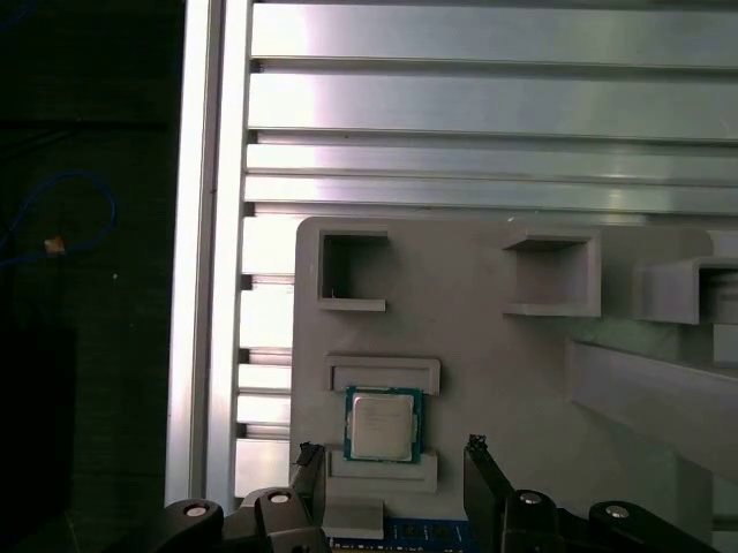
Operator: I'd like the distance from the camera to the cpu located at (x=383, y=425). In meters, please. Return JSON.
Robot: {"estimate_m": 0.221}
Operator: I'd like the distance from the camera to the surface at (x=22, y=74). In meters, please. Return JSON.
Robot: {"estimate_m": 1.127}
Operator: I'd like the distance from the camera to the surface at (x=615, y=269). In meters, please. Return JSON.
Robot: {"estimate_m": 0.235}
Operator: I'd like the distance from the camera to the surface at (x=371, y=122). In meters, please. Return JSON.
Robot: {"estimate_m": 0.248}
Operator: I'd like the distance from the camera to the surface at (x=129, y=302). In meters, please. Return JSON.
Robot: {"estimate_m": 1.110}
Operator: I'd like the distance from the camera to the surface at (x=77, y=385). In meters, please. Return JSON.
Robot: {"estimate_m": 1.102}
